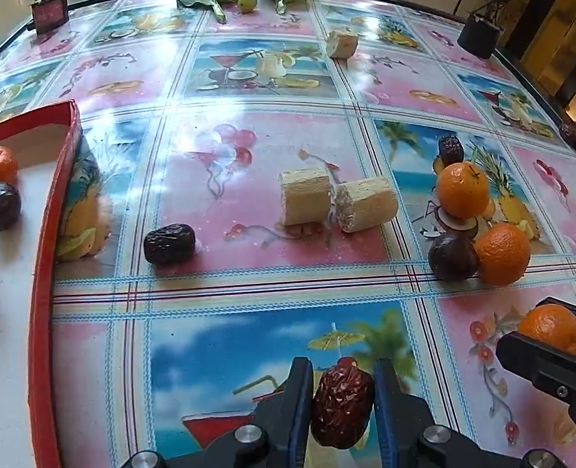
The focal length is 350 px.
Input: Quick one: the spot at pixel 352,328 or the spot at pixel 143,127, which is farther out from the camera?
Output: spot at pixel 143,127
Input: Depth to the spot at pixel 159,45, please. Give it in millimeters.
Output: 304
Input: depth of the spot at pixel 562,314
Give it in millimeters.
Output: 114
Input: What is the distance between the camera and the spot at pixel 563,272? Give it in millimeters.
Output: 191
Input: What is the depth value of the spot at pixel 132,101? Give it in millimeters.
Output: 241
